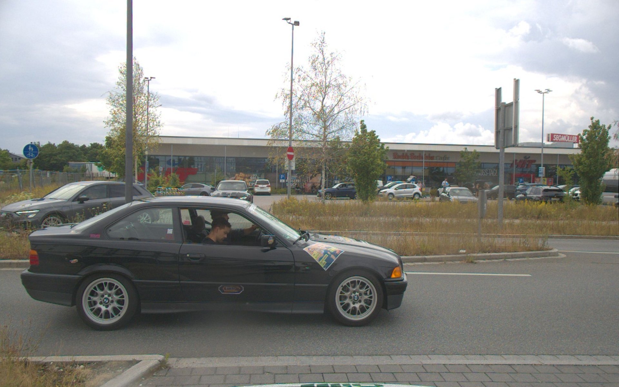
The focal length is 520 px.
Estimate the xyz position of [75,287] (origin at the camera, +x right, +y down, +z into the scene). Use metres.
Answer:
(-2.50, 0.97, 5.45)

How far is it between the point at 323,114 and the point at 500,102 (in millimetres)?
7663

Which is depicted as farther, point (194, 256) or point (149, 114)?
point (149, 114)

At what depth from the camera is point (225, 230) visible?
6.51 metres

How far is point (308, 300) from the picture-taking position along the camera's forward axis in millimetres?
5641

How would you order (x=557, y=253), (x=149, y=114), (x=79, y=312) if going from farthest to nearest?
(x=149, y=114) > (x=557, y=253) > (x=79, y=312)

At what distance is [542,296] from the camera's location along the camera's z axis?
729 centimetres

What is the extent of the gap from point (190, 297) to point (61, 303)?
4.31 ft

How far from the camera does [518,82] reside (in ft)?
55.0

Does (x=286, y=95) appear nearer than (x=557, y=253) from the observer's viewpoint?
No

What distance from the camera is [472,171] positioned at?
6580 centimetres

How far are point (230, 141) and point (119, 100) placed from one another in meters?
39.7

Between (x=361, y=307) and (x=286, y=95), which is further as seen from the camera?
(x=286, y=95)

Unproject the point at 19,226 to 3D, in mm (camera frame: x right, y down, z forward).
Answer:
(-6139, 709, 10826)

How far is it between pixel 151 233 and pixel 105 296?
0.79 m

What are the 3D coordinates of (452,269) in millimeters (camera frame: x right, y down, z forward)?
(2475, 1349, 9369)

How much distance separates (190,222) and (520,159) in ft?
248

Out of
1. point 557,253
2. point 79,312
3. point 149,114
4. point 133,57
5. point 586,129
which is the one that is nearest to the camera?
point 79,312

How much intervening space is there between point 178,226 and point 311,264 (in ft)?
6.76

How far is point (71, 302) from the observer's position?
17.9 feet

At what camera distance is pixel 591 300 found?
7253 millimetres

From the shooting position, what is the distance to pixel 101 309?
18.0 feet

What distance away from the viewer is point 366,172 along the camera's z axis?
2943 cm
